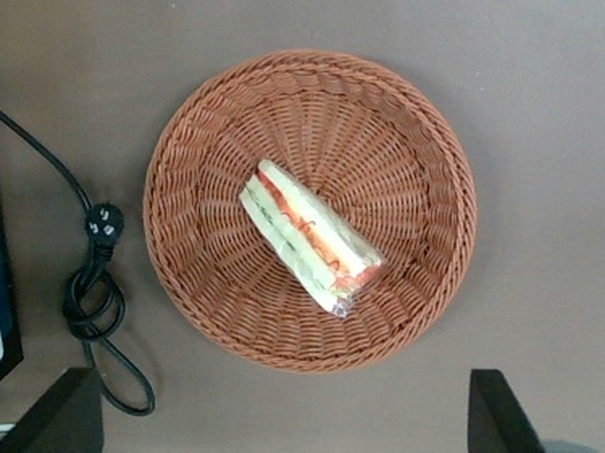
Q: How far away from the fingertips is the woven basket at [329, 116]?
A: 42.0 centimetres
